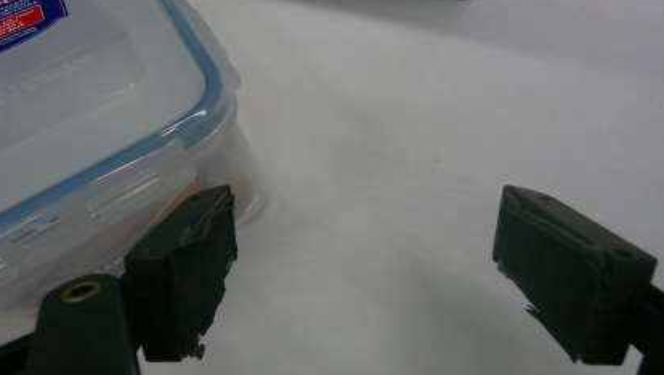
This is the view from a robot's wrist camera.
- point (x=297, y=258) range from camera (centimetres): 15
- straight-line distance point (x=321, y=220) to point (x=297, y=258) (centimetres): 2
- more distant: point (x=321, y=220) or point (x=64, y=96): point (x=64, y=96)
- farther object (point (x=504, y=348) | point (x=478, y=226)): point (x=478, y=226)
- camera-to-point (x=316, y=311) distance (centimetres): 14
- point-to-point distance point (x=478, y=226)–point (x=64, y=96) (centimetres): 25
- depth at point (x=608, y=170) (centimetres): 15
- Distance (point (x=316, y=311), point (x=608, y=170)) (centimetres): 14
